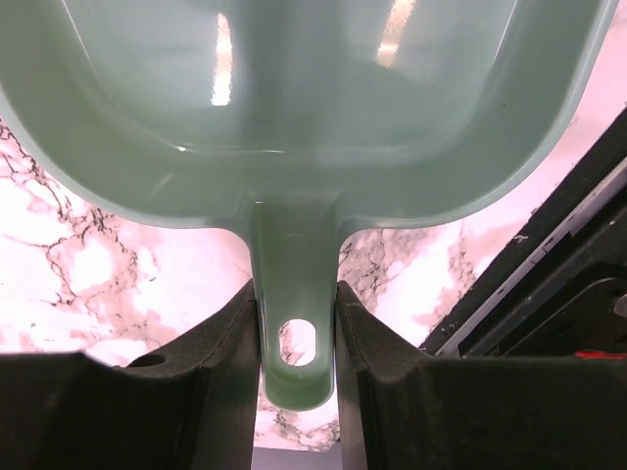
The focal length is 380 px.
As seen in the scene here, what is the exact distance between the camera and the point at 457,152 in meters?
0.12

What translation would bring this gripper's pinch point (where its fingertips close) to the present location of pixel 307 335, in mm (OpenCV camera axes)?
(1, 40, 88)

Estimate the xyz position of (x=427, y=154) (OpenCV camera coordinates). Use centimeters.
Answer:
(3.6, -2.8, 12.4)

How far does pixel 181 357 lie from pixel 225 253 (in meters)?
0.11

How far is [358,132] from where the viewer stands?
0.12 m

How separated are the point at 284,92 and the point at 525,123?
0.228ft

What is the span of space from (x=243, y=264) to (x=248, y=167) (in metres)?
0.08

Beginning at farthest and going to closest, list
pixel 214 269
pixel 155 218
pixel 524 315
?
pixel 524 315 → pixel 214 269 → pixel 155 218

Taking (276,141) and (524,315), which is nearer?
(276,141)

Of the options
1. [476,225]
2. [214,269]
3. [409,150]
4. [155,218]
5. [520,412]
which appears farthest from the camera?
[214,269]

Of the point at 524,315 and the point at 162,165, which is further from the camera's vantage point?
the point at 524,315

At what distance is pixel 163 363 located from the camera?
71mm

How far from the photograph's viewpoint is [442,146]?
0.12 meters

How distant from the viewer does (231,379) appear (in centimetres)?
7.8

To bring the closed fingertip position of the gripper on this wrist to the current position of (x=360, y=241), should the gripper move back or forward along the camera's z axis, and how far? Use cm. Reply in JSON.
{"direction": "forward", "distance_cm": 2.6}

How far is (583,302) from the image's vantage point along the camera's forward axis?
7.99 inches

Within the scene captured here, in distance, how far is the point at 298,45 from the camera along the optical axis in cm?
11.1

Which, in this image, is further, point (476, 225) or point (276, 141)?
point (476, 225)

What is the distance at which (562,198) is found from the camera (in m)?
0.16

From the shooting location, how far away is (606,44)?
0.11 m

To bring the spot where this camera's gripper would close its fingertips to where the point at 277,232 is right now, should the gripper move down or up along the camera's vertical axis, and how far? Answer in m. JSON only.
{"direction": "up", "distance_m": 0.021}

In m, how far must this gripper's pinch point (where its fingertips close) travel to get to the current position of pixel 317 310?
0.03

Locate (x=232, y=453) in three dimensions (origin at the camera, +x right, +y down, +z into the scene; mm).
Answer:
(-18, 45, 80)

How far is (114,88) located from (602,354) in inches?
11.71

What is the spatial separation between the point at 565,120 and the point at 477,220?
0.251 ft

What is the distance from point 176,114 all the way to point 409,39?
0.243 ft

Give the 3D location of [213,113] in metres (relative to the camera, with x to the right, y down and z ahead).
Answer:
(-0.033, -0.040, 0.122)
